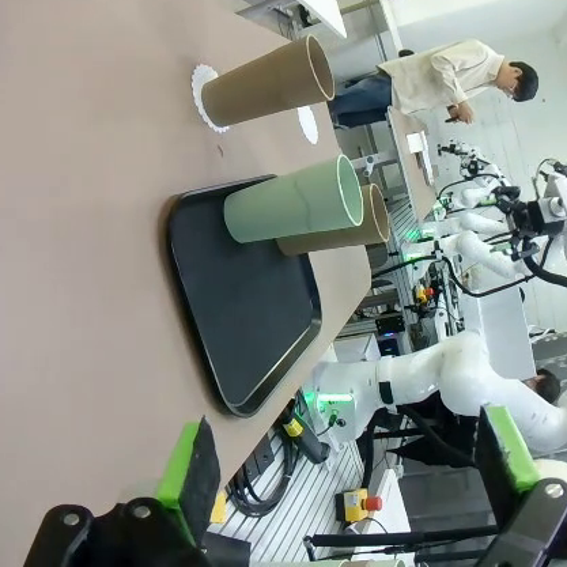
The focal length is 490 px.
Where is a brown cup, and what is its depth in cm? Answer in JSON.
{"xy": [287, 78], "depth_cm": 55.9}
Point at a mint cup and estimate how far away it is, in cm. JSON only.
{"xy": [318, 199], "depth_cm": 54.8}
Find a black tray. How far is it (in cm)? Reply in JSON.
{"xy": [248, 295], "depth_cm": 62.1}
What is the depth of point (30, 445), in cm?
28.1
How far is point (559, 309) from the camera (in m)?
5.184
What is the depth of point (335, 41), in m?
3.857
